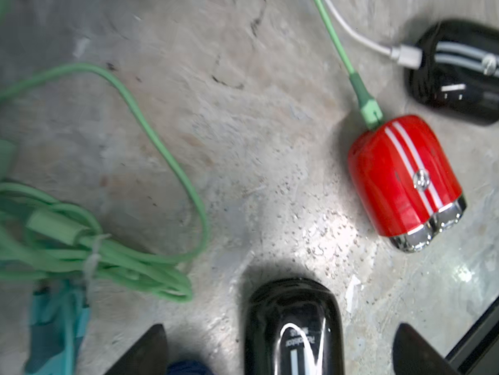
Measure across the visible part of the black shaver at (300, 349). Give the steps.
Physical size: about 5.1 cm
Opposite edges: (245, 349), (342, 349)
Apparent size = 342 - 245 = 97 px
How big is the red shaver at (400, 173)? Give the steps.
Physical size: about 6.5 cm
Opposite edges: (378, 128), (432, 237)
Apparent size = sqrt((432 - 378)^2 + (237 - 128)^2) = 122 px
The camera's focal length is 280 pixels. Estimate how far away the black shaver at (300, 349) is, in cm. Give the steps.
Depth = focal length * physical size / apparent size = 280 * 5.1 / 97 = 14.7 cm
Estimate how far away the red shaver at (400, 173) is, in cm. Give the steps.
Depth = focal length * physical size / apparent size = 280 * 6.5 / 122 = 14.9 cm
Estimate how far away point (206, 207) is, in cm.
16.1
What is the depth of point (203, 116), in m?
0.160
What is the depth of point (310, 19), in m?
0.173
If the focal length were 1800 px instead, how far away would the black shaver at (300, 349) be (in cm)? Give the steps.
Depth = focal length * physical size / apparent size = 1800 * 5.1 / 97 = 94.6 cm
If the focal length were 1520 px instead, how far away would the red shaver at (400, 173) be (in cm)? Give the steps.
Depth = focal length * physical size / apparent size = 1520 * 6.5 / 122 = 81.0 cm
